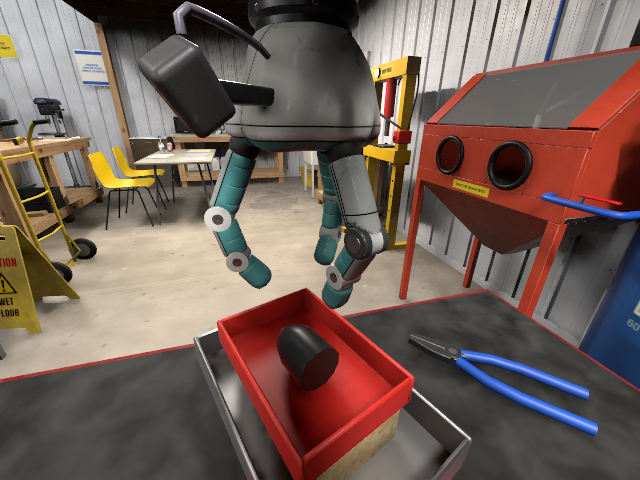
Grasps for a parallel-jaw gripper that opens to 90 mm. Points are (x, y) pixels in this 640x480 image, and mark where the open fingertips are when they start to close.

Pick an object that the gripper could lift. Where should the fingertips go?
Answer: [[484, 395], [489, 353]]

